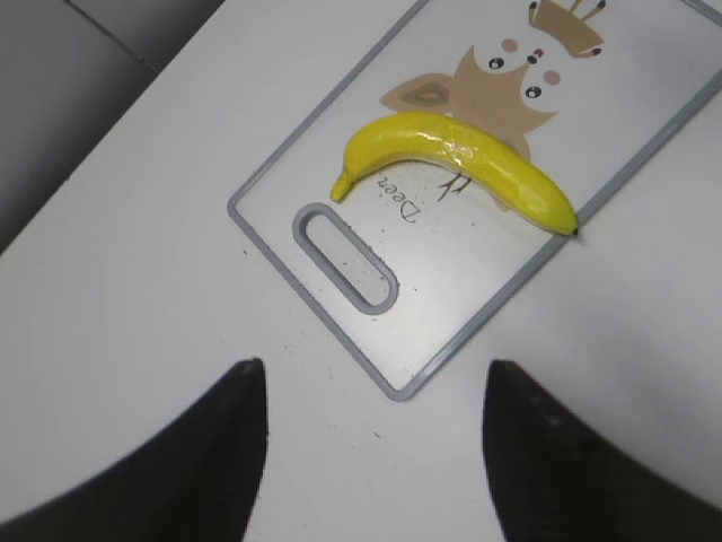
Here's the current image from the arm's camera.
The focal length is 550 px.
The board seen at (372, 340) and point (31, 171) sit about 38.0 cm from each other.
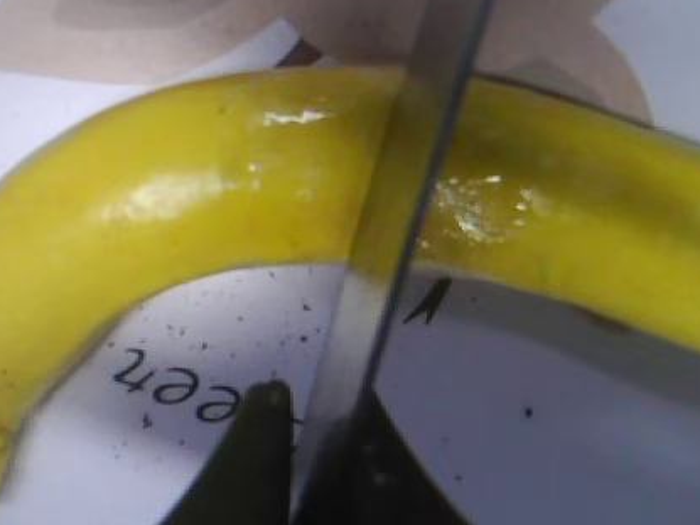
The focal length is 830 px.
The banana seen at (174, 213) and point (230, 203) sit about 0.9 cm from each other.
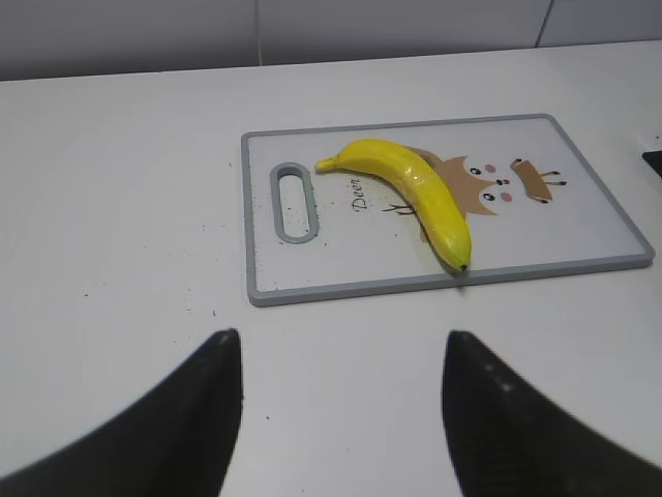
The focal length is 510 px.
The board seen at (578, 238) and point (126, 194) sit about 41.8 cm from each other.
